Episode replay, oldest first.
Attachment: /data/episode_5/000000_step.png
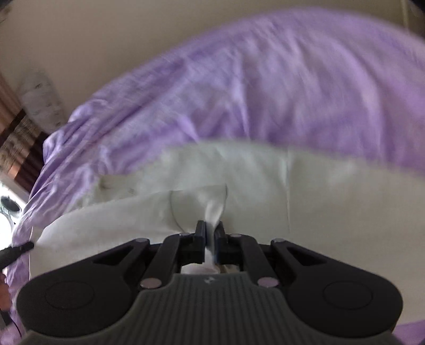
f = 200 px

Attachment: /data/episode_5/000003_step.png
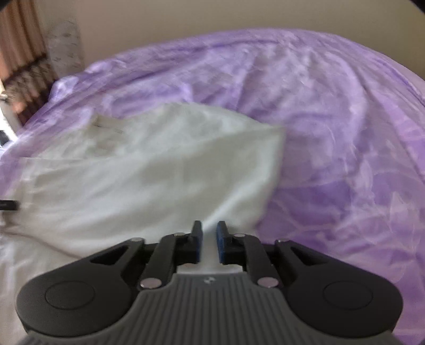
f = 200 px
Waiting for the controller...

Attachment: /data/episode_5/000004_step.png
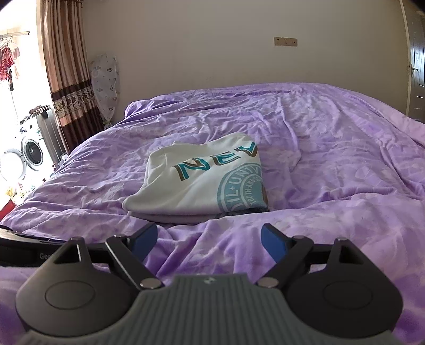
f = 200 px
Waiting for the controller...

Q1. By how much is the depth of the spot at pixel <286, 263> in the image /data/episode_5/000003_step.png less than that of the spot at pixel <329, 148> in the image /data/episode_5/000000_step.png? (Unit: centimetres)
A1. 15.4 centimeters.

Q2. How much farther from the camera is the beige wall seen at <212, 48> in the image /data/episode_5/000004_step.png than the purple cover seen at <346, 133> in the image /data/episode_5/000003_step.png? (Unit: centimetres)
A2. 149.9 centimeters.

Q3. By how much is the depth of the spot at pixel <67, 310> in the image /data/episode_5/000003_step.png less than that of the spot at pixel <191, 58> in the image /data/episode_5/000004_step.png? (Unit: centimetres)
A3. 176.2 centimeters.

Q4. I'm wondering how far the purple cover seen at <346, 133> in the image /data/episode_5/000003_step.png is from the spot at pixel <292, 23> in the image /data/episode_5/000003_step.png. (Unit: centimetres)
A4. 152.7 centimeters.

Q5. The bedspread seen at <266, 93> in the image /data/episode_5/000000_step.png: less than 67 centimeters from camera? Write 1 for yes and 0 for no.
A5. 1

